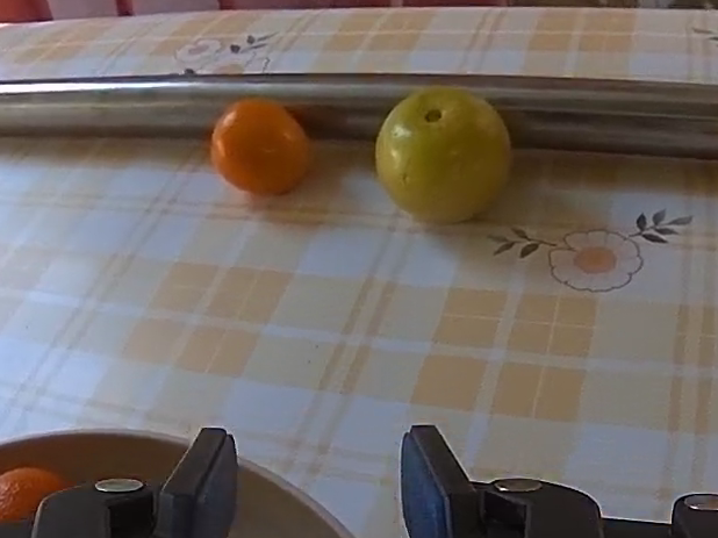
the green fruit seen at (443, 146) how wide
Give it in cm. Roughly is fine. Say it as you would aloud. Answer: Five centimetres.
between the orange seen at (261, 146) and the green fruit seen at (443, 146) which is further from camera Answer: The orange.
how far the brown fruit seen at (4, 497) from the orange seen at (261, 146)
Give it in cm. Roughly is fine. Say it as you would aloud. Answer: Seventeen centimetres.
